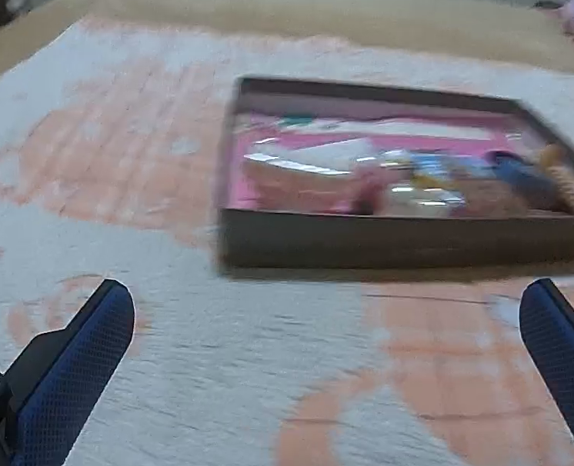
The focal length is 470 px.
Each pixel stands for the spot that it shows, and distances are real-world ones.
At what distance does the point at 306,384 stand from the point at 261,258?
0.288ft

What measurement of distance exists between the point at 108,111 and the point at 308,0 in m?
0.834

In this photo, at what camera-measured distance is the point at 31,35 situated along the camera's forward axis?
0.660m

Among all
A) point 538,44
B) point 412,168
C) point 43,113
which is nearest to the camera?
point 412,168

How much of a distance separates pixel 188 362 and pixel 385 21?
36.43 inches

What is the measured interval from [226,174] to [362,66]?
0.378 meters

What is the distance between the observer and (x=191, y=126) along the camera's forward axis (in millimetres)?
412

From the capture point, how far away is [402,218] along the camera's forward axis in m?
0.260

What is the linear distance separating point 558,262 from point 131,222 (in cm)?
28.9

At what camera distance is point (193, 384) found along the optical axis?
0.200m

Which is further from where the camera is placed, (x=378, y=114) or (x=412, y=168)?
(x=378, y=114)

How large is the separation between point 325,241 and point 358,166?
0.074 metres

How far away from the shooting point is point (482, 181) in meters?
0.307

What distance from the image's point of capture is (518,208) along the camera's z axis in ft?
0.950

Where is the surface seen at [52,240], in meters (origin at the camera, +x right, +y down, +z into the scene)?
(-0.144, 0.009, 0.267)

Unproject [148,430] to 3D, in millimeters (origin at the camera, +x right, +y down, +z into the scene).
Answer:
(-57, 82, 177)

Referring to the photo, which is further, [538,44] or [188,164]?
[538,44]

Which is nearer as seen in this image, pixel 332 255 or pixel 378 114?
pixel 332 255

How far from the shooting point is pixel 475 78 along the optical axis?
0.618 meters

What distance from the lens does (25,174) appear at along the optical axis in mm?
324

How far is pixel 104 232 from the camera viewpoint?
282 millimetres

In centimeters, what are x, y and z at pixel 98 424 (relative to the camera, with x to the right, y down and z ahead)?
(-7.8, 8.2, 17.5)

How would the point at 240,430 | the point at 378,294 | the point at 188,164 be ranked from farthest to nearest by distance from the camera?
the point at 188,164, the point at 378,294, the point at 240,430
